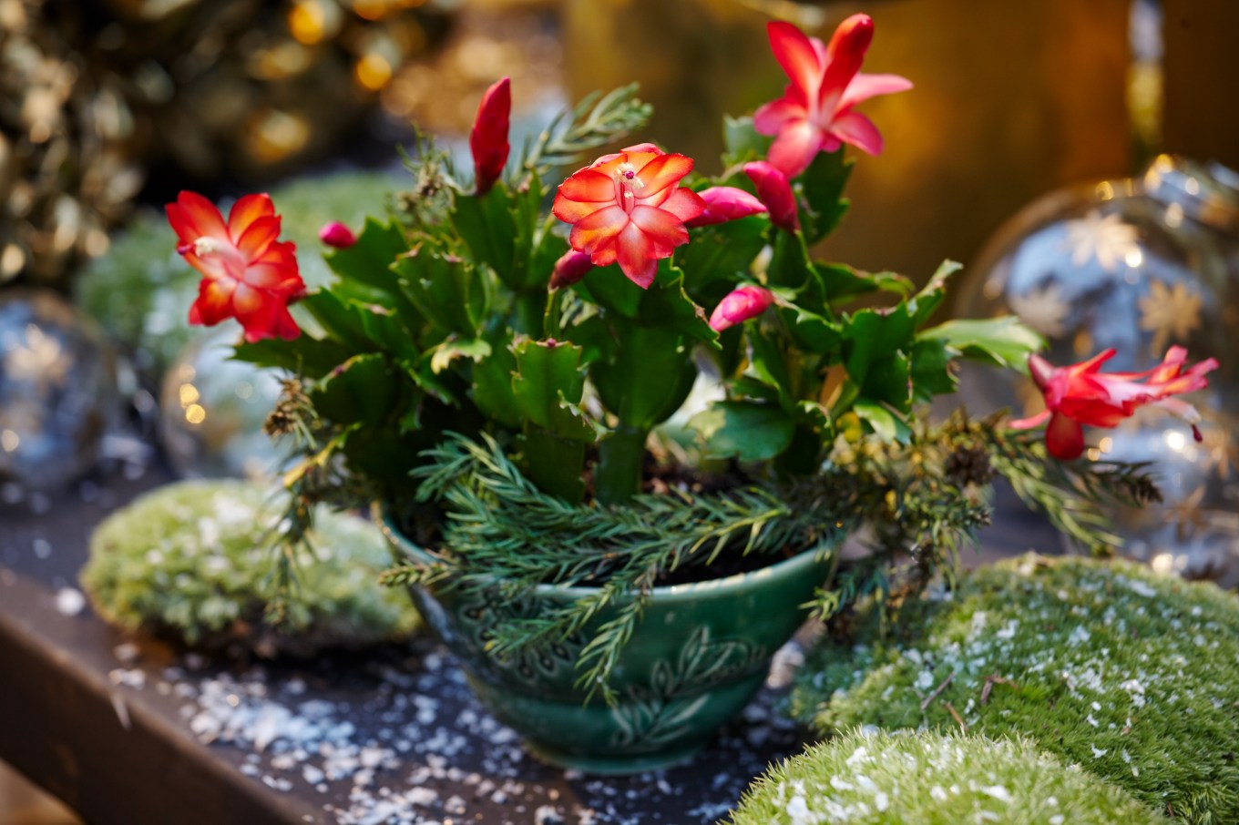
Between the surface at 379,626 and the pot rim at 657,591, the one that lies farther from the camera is the surface at 379,626.
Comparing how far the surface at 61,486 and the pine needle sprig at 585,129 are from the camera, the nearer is the pine needle sprig at 585,129.
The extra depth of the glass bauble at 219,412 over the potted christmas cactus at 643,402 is 29.1 cm.
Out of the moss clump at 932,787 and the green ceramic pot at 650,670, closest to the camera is the moss clump.
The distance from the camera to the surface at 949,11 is 89.3 cm.
